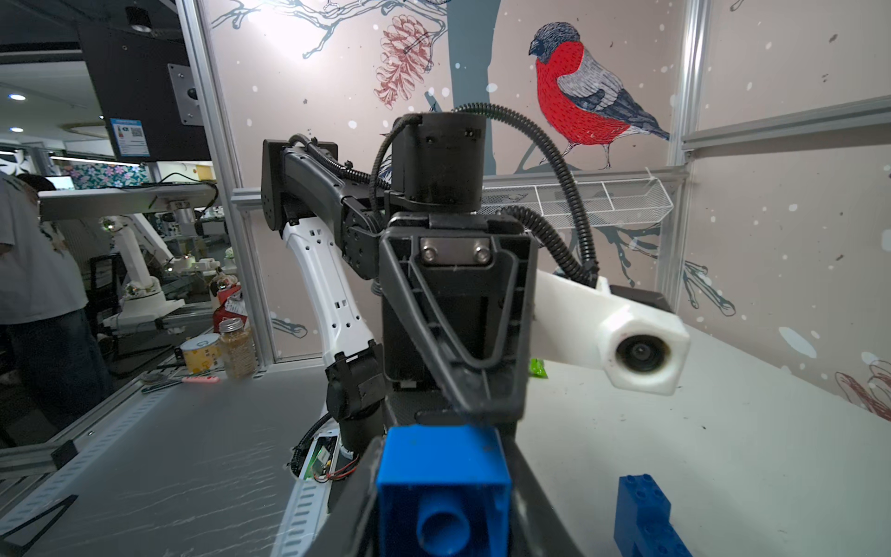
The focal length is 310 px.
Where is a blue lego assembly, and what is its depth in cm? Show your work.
Location: (443, 478)
Endpoints: (377, 491), (510, 491)
Apparent size = 510 − 377 = 133 px
True size ≈ 3.1 cm
Distance from the camera = focal length × true size ÷ apparent size = 310 × 3.1 ÷ 133 = 7.2 cm
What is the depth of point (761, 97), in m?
0.600
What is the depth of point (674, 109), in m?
0.741
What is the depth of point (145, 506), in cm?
40.6
